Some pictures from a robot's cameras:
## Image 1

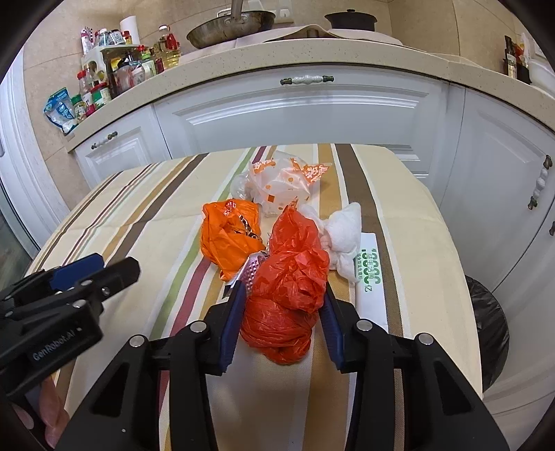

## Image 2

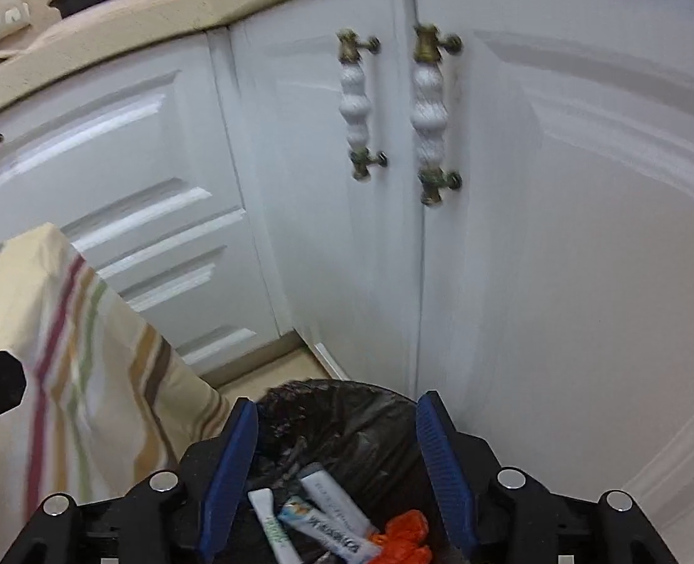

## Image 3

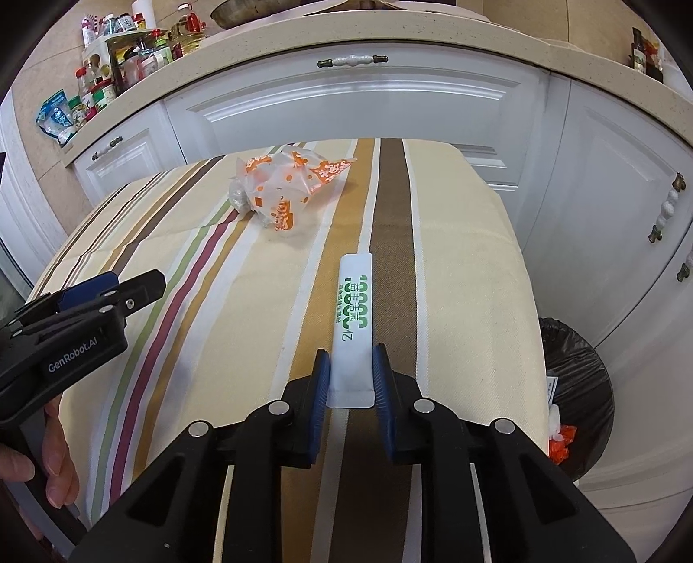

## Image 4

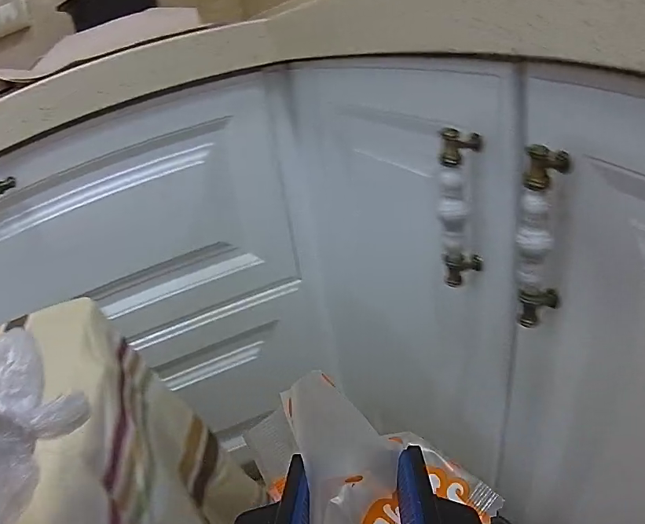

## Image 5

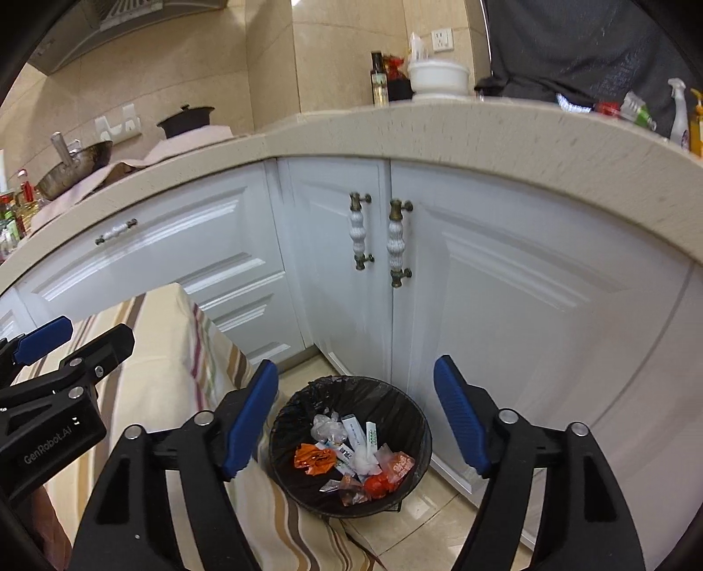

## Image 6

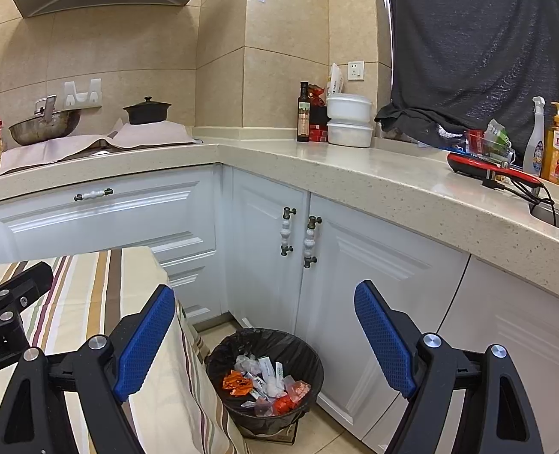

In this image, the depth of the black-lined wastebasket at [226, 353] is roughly 0.61 meters.
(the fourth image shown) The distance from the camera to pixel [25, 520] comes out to 0.19 meters.
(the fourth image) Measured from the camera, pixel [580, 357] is 0.28 meters away.
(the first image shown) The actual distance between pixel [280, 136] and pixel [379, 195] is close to 0.35 meters.
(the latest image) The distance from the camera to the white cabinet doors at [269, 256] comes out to 0.73 meters.
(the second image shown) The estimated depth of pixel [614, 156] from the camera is 0.14 meters.
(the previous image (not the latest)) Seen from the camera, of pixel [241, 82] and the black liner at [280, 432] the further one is pixel [241, 82].
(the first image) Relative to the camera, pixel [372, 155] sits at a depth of 0.31 meters.
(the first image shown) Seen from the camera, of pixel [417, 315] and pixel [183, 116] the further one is pixel [183, 116].
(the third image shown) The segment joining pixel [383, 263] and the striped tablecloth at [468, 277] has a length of 0.06 meters.
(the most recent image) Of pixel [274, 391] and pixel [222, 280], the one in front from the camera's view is pixel [274, 391].
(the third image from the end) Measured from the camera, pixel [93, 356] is 0.34 meters away.
